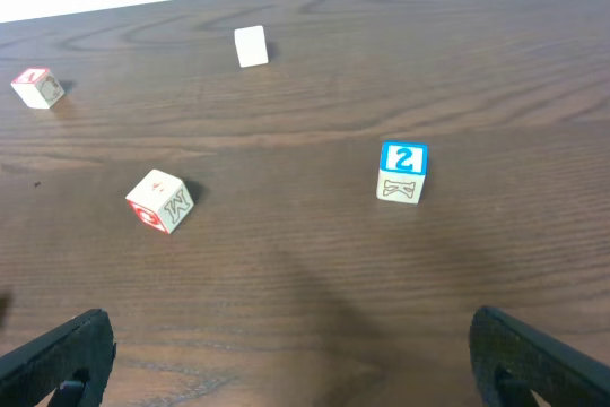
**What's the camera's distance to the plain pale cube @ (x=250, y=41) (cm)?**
38.6

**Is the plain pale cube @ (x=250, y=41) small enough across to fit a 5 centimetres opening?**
yep

